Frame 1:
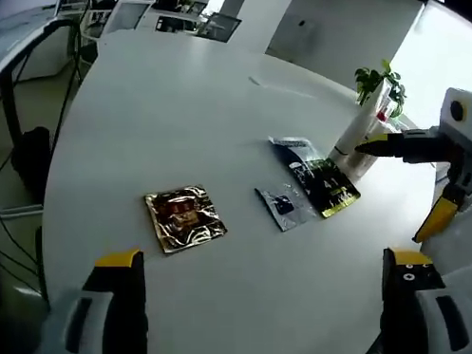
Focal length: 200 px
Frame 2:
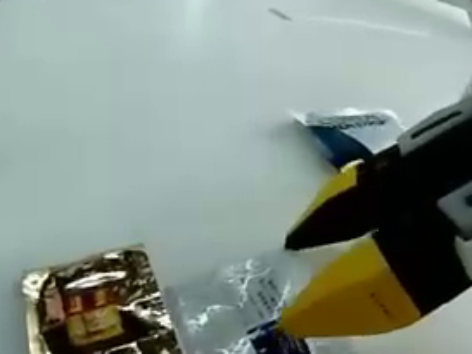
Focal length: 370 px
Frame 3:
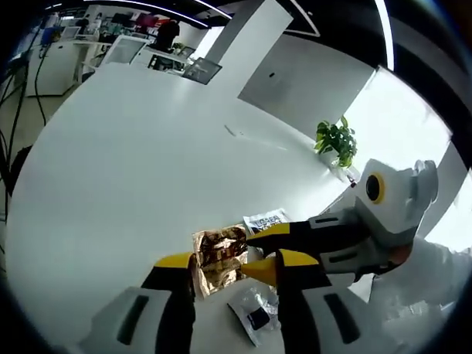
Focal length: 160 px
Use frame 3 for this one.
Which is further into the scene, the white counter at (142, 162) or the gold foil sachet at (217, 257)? the white counter
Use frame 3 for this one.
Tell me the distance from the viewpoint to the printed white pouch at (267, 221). 24.1 cm
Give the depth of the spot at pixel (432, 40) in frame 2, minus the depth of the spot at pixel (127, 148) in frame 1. 36.1 cm
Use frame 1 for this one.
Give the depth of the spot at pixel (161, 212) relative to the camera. 17.5 cm
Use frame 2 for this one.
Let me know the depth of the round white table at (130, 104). 26.6 cm
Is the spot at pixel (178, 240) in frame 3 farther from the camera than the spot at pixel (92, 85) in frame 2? nope
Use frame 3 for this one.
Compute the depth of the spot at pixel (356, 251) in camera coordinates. 10.2 cm
